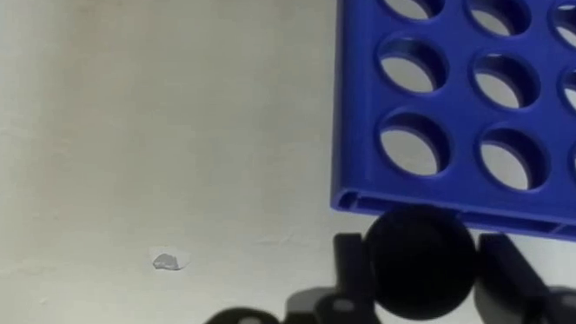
Input: I'd like the distance from the camera to the surface at (460,323).
Output: 13in or so.
Input: Which is further off, the surface at (25,127) or the black chip seen at (421,274)?
Output: The surface at (25,127) is farther.
Input: Now determine: the surface at (513,259) or the surface at (7,224), which is farther from the camera?
Output: the surface at (7,224)
Input: how far away is the surface at (101,107) from the camera in this shot
Output: Approximately 14in.
